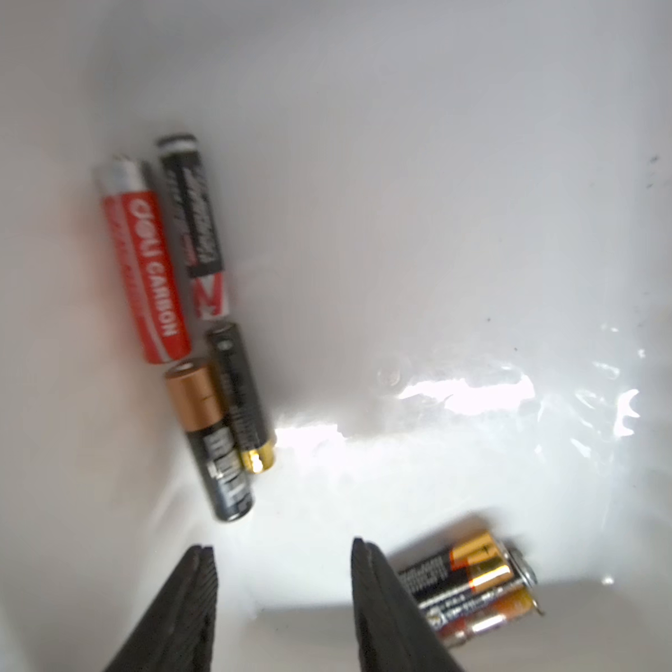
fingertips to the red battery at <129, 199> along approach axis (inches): 1.3
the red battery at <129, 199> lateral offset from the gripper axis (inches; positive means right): -1.5
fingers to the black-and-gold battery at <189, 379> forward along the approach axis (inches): 0.9
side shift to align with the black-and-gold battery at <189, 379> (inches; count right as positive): -1.0
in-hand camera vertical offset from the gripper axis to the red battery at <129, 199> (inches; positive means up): 3.1
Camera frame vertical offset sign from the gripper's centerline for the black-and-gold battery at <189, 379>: up
